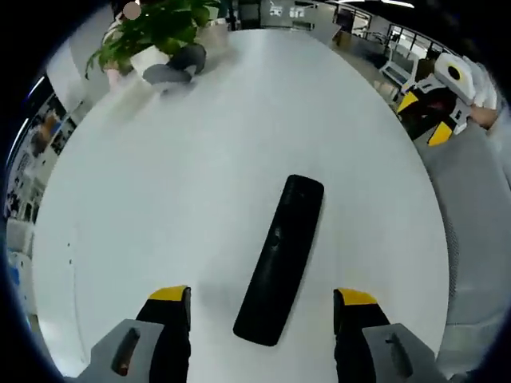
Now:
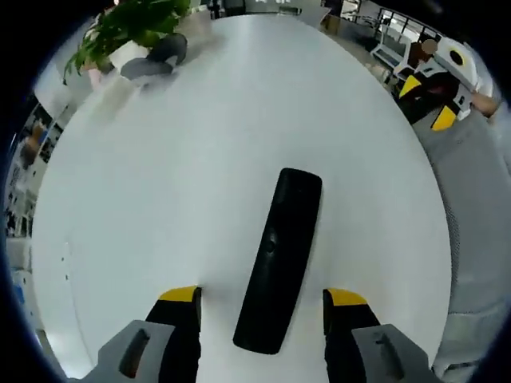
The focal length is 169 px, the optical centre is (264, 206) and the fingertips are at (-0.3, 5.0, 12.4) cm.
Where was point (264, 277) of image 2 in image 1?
[267, 271]
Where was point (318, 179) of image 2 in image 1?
[321, 186]
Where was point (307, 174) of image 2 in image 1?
[312, 181]
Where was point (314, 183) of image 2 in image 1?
[317, 189]
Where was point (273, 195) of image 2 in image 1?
[280, 197]
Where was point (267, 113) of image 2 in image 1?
[277, 125]
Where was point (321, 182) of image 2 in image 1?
[323, 189]
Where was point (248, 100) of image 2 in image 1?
[260, 112]
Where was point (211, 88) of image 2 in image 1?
[227, 100]
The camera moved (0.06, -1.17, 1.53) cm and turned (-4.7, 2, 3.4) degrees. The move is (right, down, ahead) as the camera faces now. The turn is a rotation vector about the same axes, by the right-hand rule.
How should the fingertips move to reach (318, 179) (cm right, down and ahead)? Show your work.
Match in image 1: (321, 186)
Lens distortion: small
Without the rotation = (321, 186) rotated by (4.7, -2, -3.4) degrees = (314, 169)
Shift in y = 169 - 179 = -10 px
Pixels from centre = 169 - 206 = -37 px
Depth = (focal length × move down - pixels from centre × move ahead) / shift = (169 × (-1.17) - (-37) × 1.53) / (-10) = (-197.73 - (-56.61)) / (-10) = -141.12 / (-10) = 14.1 cm
Right of the camera ≈ 4.7 cm
Down from the camera ≈ -2.3 cm
From the fingertips = (right, down, depth) - fingertips = (4.7, -2.3, 14.1) - (-0.3, 5.0, 12.4) = (5.0, -7.3, 1.7) cm
If I closed now, would that point be between the fingertips? no
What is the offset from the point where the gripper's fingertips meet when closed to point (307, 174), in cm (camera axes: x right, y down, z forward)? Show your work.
Match in image 1: (312, 181)
Lens distortion: small
Without the rotation = (312, 181) rotated by (4.7, -2, -3.4) degrees = (304, 164)
Shift in y = 164 - 174 = -10 px
Pixels from centre = 164 - 206 = -42 px
Depth = (focal length × move down - pixels from centre × move ahead) / shift = (169 × (-1.17) - (-42) × 1.53) / (-10) = (-197.73 - (-64.26)) / (-10) = -133.47 / (-10) = 13.3 cm
Right of the camera = (x - centre x) × depth / focal length = (307 - 264) × 13.3 / 169 = 3.4 cm
Down from the camera = (y - centre y) × depth / focal length = (174 - 206) × 13.3 / 169 = -2.5 cm
From the fingertips = (right, down, depth) - fingertips = (3.4, -2.5, 13.3) - (-0.3, 5.0, 12.4) = (3.7, -7.5, 0.9) cm
If I closed now, would that point be between the fingertips? no
